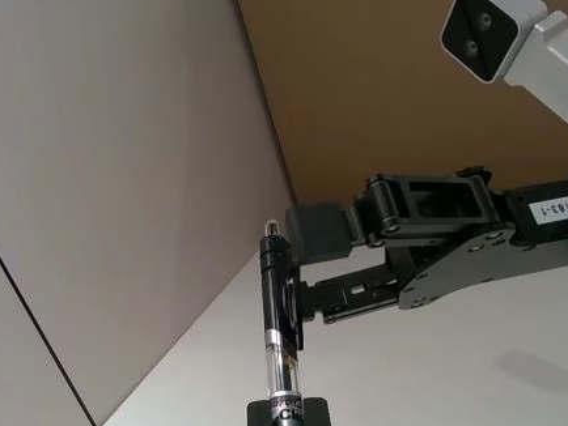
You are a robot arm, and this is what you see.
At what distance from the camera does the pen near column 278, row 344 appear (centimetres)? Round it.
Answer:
18 centimetres
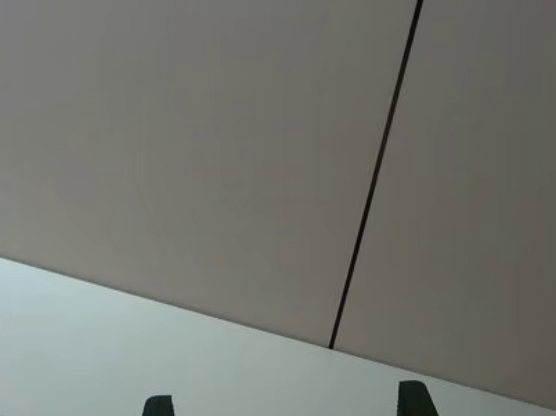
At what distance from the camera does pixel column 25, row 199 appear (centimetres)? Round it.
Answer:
54 centimetres
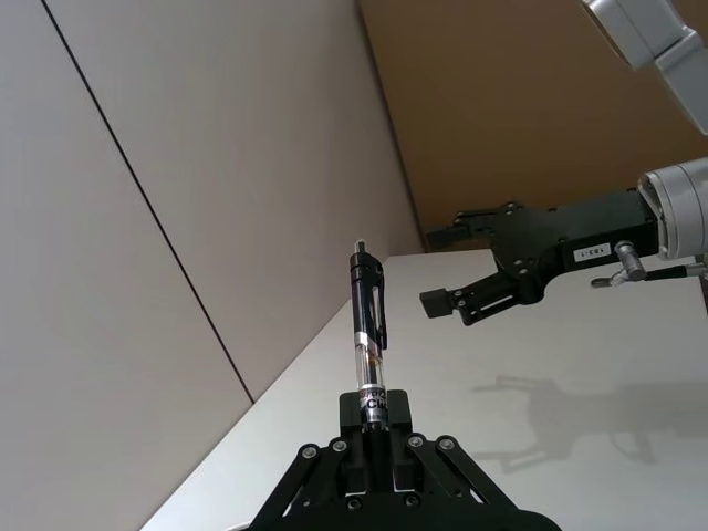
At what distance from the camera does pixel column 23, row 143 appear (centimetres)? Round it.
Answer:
38 centimetres
